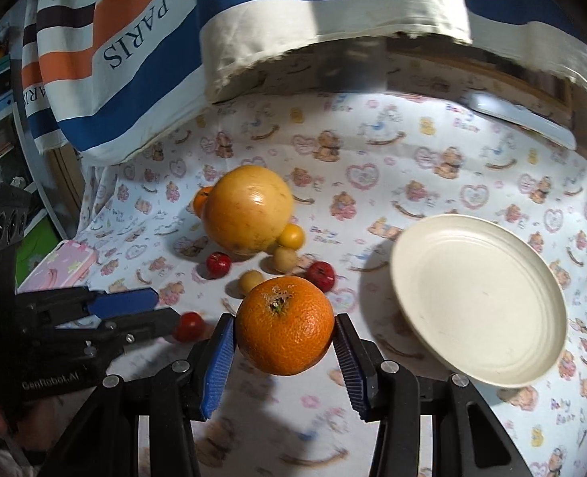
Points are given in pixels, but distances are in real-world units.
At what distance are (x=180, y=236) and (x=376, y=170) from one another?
0.26 m

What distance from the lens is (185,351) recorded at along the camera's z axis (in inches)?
6.59

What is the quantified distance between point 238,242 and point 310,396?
5.44 inches

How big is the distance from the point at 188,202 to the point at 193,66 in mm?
220

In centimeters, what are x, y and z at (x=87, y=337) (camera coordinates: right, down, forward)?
(-10.3, 4.8, 8.3)

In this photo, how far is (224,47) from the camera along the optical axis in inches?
4.84

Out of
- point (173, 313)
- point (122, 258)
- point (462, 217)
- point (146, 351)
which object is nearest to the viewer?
point (173, 313)

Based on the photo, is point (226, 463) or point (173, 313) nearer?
point (226, 463)

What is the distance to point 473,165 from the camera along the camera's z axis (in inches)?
7.87

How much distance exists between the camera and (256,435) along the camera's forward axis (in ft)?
0.38

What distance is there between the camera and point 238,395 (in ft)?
0.46

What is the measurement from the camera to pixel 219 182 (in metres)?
0.21

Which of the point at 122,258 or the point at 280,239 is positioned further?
the point at 122,258

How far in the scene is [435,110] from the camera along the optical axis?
18.7cm

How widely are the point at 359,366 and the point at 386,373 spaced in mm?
11

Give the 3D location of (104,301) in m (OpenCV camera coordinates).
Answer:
(-0.142, 0.045, 0.141)

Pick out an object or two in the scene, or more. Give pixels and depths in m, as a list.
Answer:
- plate [482,301]: 0.165 m

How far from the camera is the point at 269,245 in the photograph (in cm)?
22.8
